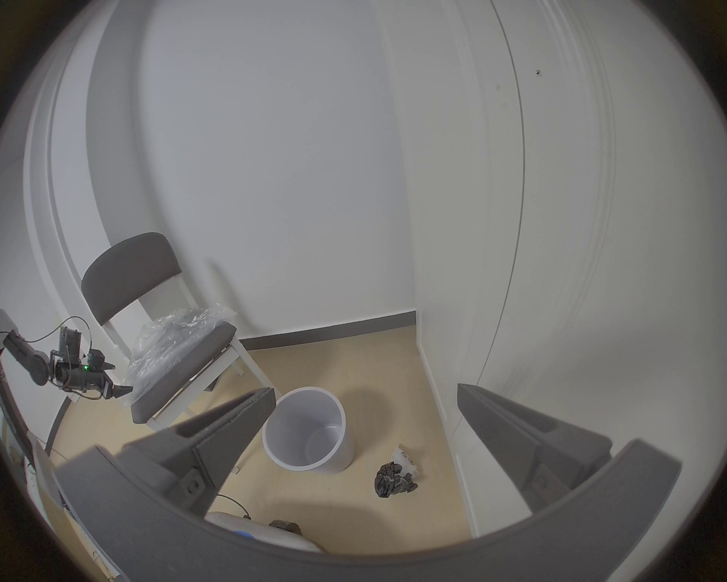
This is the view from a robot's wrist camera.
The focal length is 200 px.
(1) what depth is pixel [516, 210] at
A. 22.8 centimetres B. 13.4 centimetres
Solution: B.
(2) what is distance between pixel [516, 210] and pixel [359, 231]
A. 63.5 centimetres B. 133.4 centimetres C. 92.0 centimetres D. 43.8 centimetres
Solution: A.
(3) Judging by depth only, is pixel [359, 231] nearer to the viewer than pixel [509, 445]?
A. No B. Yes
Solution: A.
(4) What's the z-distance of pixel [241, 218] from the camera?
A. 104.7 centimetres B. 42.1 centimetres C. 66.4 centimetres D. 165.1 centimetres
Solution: C.
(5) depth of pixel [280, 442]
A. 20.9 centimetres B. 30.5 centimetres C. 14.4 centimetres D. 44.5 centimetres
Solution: D.
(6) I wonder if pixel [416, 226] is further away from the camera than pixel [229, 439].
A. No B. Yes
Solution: B.
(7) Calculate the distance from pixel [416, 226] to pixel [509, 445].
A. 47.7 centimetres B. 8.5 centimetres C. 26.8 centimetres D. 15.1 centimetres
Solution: A.
